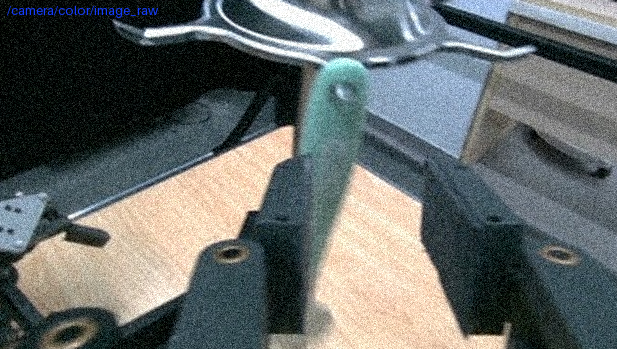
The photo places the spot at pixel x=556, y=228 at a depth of 1.46 m.
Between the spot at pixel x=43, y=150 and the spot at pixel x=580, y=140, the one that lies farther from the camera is the spot at pixel x=43, y=150.
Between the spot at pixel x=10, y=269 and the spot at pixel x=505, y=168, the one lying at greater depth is the spot at pixel x=505, y=168.
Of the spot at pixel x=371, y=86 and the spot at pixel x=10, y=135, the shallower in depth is the spot at pixel x=10, y=135.
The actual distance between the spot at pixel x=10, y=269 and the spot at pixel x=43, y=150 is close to 1.34 m.
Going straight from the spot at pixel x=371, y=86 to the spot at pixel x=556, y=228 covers 0.95 m.
